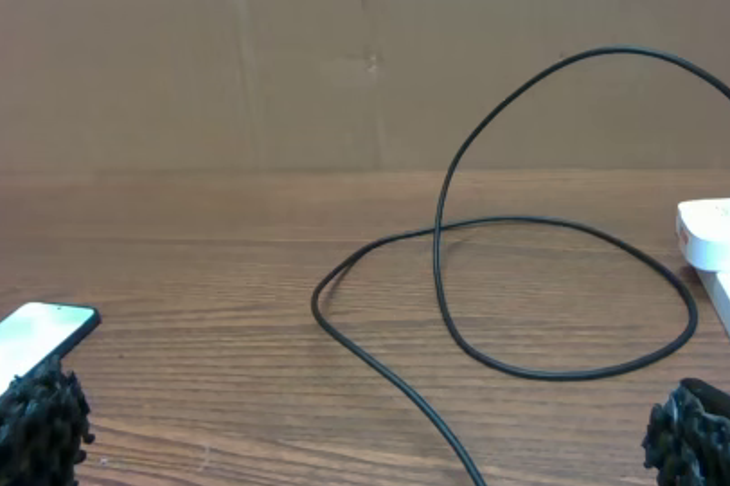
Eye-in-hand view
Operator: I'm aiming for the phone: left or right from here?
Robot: Left.
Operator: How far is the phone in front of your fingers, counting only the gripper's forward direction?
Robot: ~11 in.
